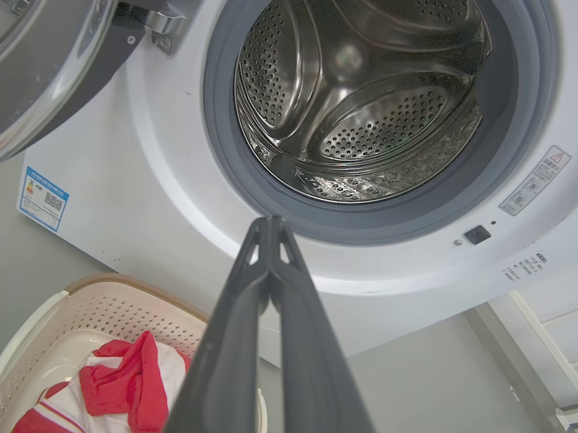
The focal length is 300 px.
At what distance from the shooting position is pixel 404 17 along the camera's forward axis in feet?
1.83

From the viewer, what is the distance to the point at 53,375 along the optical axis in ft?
1.32

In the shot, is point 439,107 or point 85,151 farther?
point 439,107

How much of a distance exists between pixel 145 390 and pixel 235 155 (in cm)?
32.7

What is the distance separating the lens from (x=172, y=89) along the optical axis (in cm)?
32.1

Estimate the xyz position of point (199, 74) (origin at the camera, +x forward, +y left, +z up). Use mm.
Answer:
(309, 96, 152)

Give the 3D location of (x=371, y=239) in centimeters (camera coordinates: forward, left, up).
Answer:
(40.0, -10.8, -3.0)

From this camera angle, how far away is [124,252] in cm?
47.8

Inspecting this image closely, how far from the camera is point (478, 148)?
0.34 meters

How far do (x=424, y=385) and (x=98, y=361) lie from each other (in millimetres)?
982

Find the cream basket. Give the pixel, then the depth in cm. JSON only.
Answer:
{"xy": [91, 307], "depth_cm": 41.6}

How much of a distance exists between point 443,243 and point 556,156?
5.91 inches

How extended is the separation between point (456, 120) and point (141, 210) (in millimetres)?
665

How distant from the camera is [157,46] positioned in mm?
295

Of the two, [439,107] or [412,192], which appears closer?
[412,192]

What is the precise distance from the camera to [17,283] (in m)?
0.43

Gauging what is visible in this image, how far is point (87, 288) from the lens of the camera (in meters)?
0.37

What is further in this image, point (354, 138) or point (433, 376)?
point (433, 376)
